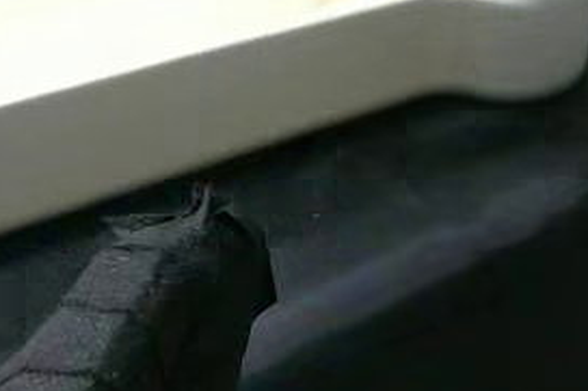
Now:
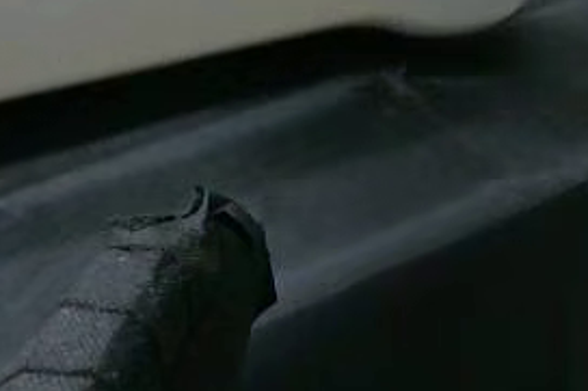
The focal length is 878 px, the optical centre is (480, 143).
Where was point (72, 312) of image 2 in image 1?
on the gripper
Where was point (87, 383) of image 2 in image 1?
on the gripper
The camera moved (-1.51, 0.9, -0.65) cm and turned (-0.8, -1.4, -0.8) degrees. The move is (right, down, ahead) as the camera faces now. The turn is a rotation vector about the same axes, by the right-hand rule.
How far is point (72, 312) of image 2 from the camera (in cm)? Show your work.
In image 1: it moves with the camera, so can't triangulate
Estimated depth: about 7.4 cm
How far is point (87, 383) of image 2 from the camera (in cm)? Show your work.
In image 1: it moves with the camera, so can't triangulate
Estimated depth: about 6.5 cm
